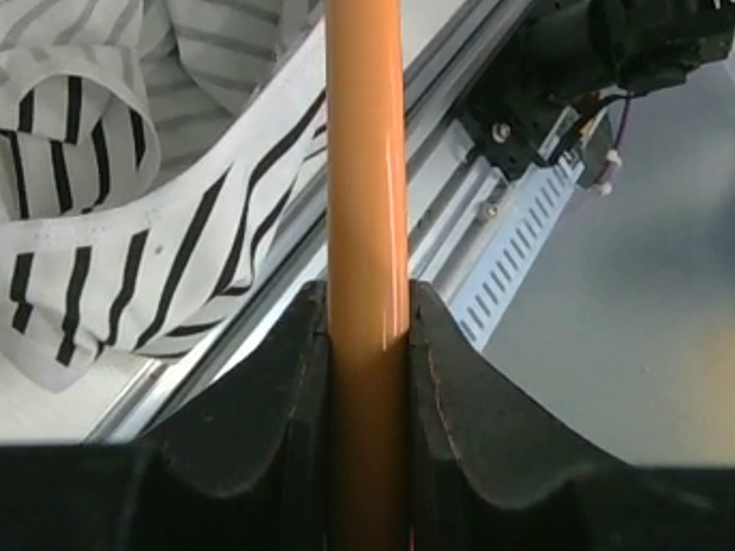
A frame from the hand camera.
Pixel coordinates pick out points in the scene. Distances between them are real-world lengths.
Pixel (x=238, y=54) and pixel (x=365, y=453): distance? Reply in plain English.

Estimated: 32 centimetres.

Tell me how far into the scene pixel (x=290, y=133) sits, measured from the camera. Reply in plain English.

Somewhere near 32 centimetres.

What's the camera depth reading for pixel (x=238, y=54)? Reply in plain English.

39 centimetres.

Identify whichever of pixel (x=138, y=121) and pixel (x=628, y=20) lies farther from the camera. Reply in plain English.

Looks like pixel (x=628, y=20).

